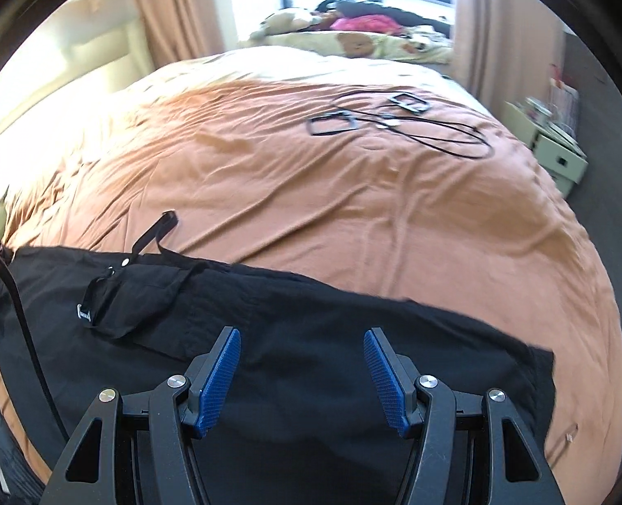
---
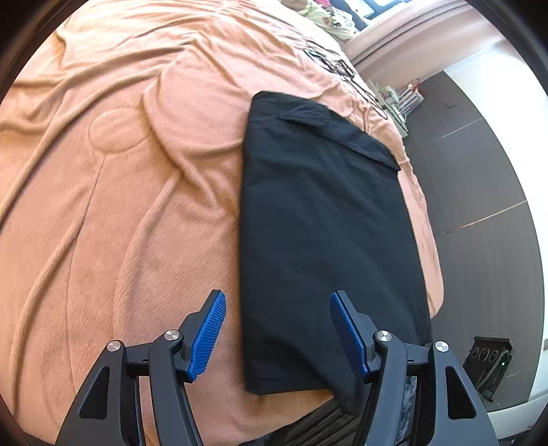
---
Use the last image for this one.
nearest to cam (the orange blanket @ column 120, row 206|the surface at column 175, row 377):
The surface at column 175, row 377
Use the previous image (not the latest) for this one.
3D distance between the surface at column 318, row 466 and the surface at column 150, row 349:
17.9 centimetres
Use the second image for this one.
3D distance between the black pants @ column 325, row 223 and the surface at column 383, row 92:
163.8 centimetres
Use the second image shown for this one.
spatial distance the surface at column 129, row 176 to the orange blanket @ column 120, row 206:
2.4 centimetres
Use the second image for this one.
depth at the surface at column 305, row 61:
34.9 centimetres
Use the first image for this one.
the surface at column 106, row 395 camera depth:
5.5 centimetres
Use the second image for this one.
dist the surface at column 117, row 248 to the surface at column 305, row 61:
49.9 centimetres
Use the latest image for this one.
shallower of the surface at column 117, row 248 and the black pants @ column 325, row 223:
The surface at column 117, row 248
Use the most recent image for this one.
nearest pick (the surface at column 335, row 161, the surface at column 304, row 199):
The surface at column 304, row 199
